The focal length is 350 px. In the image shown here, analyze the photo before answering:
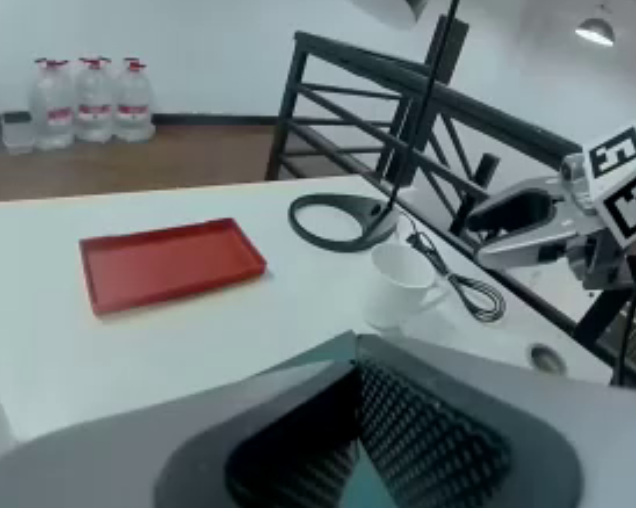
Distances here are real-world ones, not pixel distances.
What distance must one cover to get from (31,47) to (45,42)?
9.1cm

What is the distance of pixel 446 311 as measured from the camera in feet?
1.54

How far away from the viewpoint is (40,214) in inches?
15.74

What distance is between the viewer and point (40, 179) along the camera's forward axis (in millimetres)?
1597

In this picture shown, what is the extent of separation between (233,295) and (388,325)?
0.611 ft

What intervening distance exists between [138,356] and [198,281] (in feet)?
0.34

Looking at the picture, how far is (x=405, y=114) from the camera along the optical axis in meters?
1.96

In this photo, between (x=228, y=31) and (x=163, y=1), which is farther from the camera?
(x=228, y=31)

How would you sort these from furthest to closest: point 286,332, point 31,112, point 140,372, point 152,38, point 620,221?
point 152,38 → point 31,112 → point 286,332 → point 140,372 → point 620,221

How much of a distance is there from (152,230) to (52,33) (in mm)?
2226

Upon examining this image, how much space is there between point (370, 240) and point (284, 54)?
2501mm

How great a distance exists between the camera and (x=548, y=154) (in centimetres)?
71.8

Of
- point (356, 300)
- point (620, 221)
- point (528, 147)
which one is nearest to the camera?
point (620, 221)

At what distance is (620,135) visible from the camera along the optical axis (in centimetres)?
24.5

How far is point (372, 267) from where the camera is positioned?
407 mm

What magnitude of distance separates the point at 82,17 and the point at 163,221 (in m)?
2.17

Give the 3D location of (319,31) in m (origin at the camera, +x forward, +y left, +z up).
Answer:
(2.463, 0.015, 1.790)

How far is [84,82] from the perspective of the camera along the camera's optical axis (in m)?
1.75

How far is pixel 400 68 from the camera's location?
0.96 metres

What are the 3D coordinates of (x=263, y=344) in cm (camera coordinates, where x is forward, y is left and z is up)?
(36.6, 5.6, -9.4)

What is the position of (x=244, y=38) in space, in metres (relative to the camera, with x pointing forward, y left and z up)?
(2.243, 0.571, 1.561)

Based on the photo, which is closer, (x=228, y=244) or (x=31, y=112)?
(x=228, y=244)
